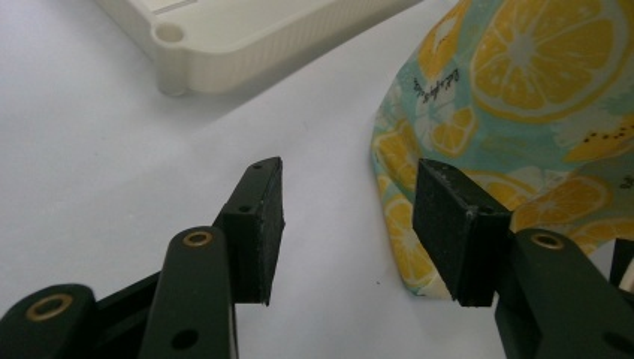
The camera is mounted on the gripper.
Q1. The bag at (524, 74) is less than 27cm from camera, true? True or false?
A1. true

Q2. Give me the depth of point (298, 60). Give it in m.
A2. approximately 0.229m

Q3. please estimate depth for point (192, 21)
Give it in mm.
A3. approximately 209mm

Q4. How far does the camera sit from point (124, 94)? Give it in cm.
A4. approximately 17.3cm

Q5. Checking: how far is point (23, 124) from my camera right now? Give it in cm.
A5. approximately 14.9cm

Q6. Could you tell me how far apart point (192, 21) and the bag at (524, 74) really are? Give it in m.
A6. approximately 0.193m

